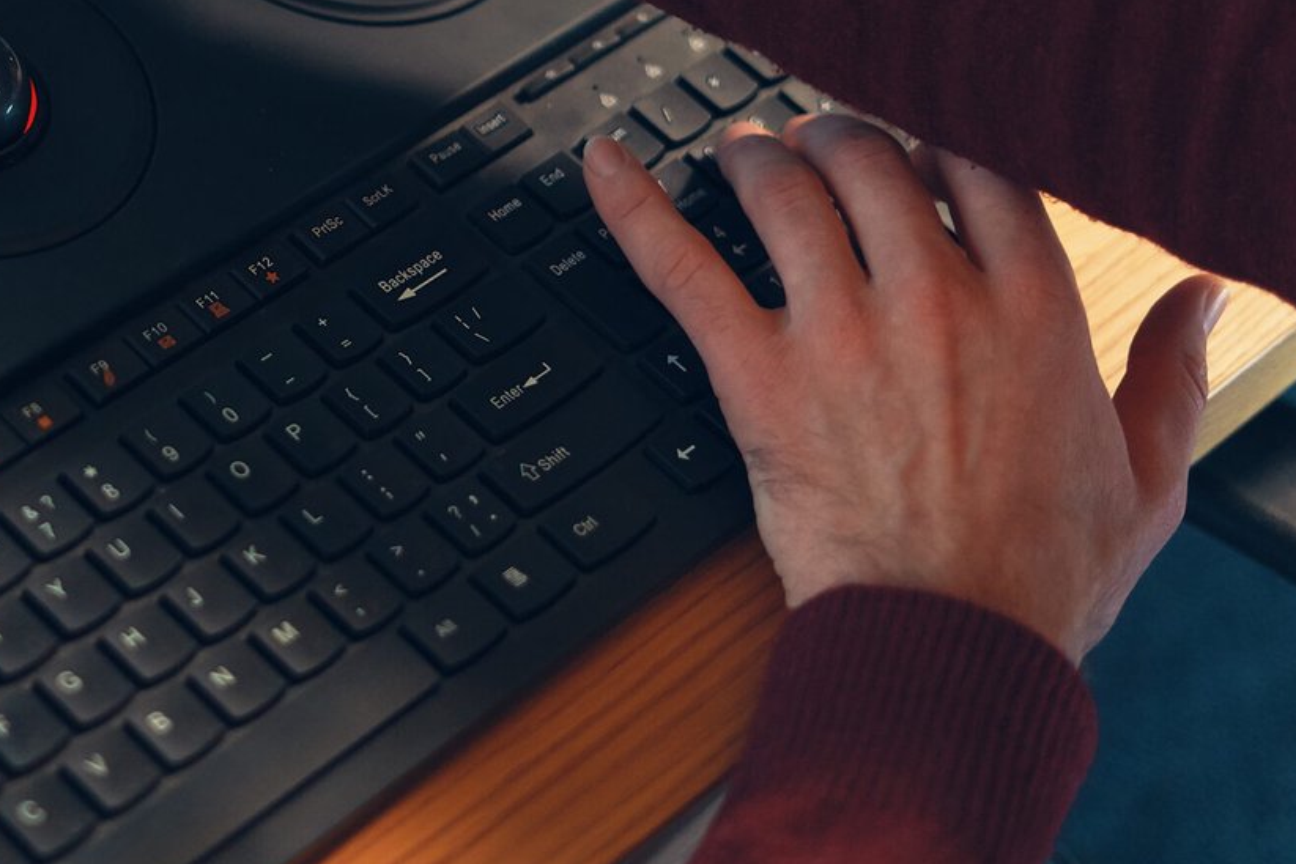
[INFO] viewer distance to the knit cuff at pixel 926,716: 96.2 cm
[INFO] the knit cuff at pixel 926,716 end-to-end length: 8.8 cm
